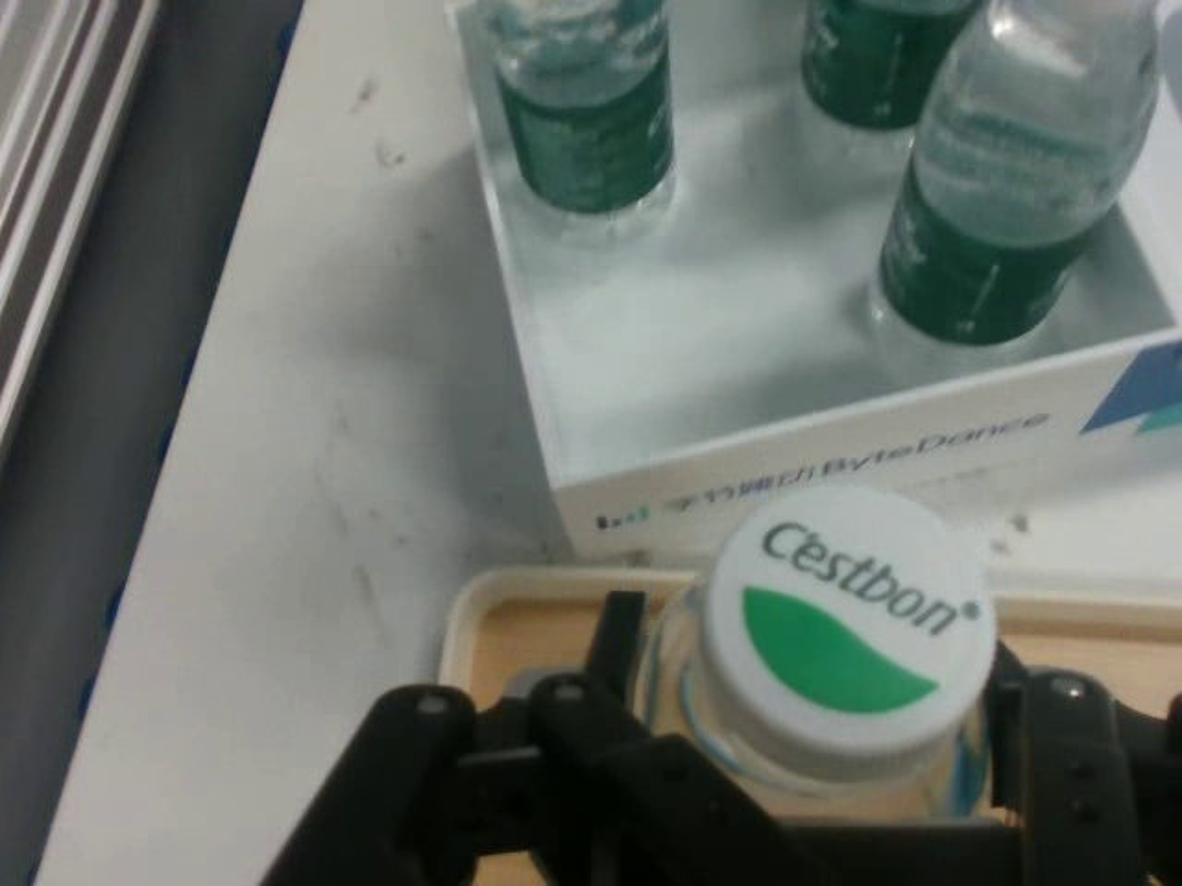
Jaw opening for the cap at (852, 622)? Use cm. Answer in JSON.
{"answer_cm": 3.4}
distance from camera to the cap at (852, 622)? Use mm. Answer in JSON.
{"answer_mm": 136}
